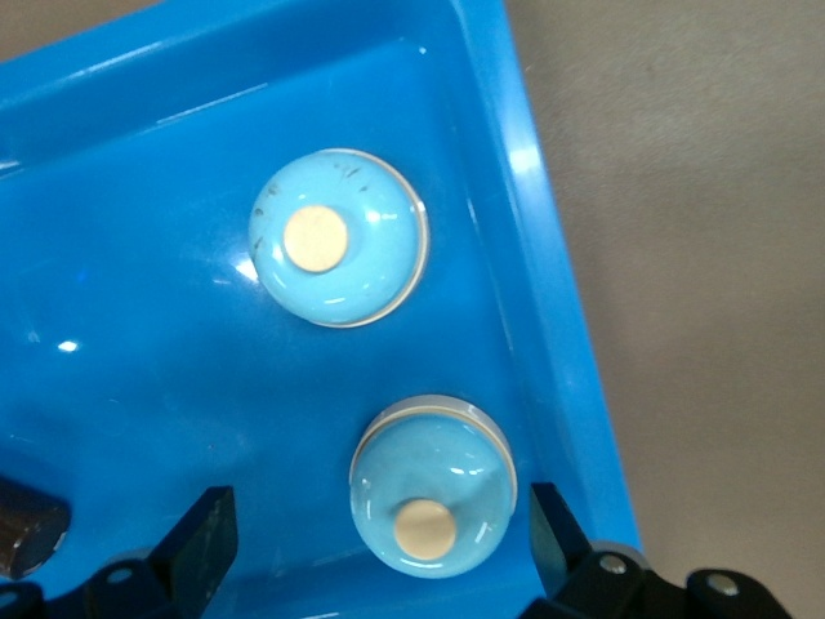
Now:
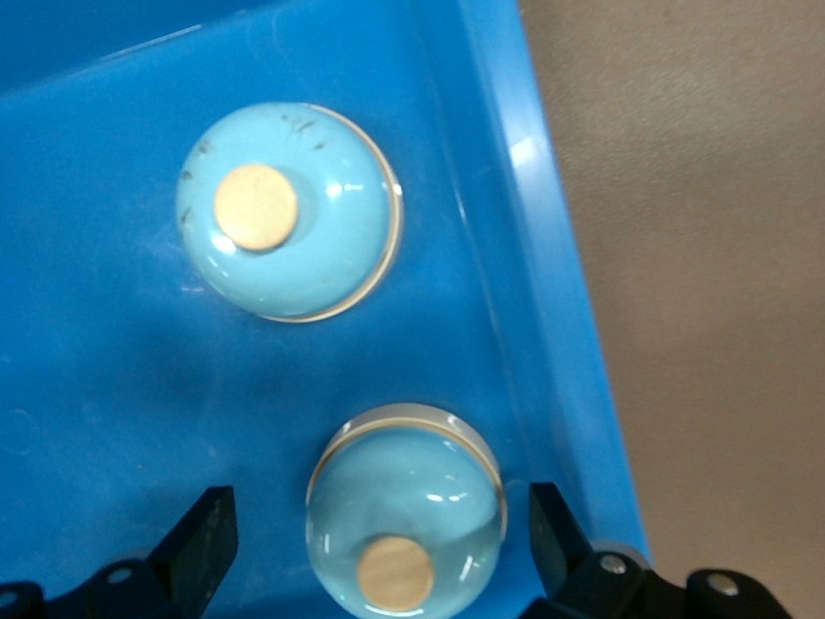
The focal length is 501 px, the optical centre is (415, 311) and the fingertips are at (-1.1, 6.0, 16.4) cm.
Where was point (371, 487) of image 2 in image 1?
[404, 462]
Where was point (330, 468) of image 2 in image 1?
[370, 448]
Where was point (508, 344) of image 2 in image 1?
[517, 345]
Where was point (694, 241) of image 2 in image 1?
[675, 258]
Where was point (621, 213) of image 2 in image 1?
[613, 234]
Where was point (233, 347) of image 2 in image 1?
[288, 347]
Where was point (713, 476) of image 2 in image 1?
[696, 459]
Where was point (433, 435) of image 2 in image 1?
[455, 420]
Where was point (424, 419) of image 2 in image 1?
[447, 407]
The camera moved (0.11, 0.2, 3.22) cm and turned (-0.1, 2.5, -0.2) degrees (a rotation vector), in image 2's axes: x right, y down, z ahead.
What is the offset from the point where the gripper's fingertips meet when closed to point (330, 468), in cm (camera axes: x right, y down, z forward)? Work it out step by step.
Match in image 1: (370, 448)
Lens distortion: small, but the shift is too small to rely on once the turn is undone
Depth by eye ≈ 14.7 cm
Right of the camera = (x − centre x) × depth / focal length = (330 − 415) × 14.7 / 501 = -2.5 cm
Down from the camera = (y − centre y) × depth / focal length = (468 − 311) × 14.7 / 501 = 4.6 cm
Offset = (right, down, depth) − fingertips = (-2.5, 4.6, 14.7) − (-1.1, 6.0, 16.4) = (-1.4, -1.4, -1.7) cm
Would the fingertips close on that exact spot? maybe
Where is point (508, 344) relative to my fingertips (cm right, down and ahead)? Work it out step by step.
Match in image 1: (517, 345)
Lens distortion: small, but the shift is too small to rely on once the turn is undone
Depth by eye ≈ 15.7 cm
Right of the camera = (x − centre x) × depth / focal length = (508 − 415) × 15.7 / 501 = 2.9 cm
Down from the camera = (y − centre y) × depth / focal length = (344 − 311) × 15.7 / 501 = 1.0 cm
Offset = (right, down, depth) − fingertips = (2.9, 1.0, 15.7) − (-1.1, 6.0, 16.4) = (4.0, -5.0, -0.7) cm
Would the fingertips close on that exact spot? no
